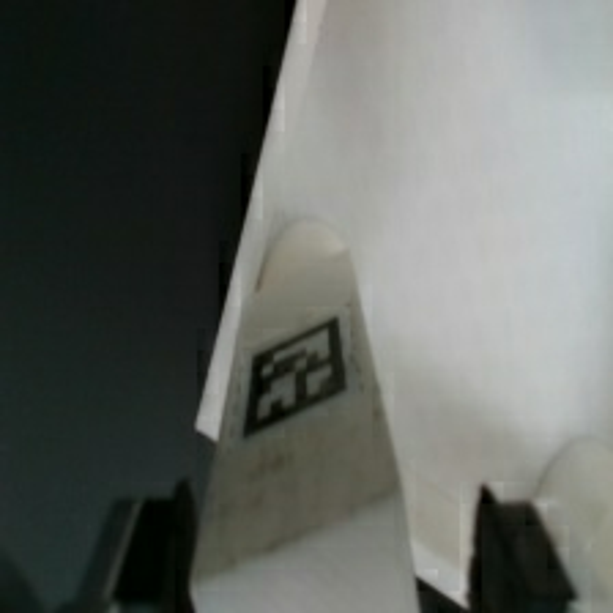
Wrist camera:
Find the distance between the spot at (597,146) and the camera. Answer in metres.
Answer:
About 0.143 metres.
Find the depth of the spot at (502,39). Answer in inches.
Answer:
About 5.3 inches.
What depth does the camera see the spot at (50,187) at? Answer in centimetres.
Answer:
About 14.1 centimetres.
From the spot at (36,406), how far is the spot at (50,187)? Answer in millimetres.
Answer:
About 47 millimetres.
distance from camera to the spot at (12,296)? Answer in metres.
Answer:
About 0.148 metres.
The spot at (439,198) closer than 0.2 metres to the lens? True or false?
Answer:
True.
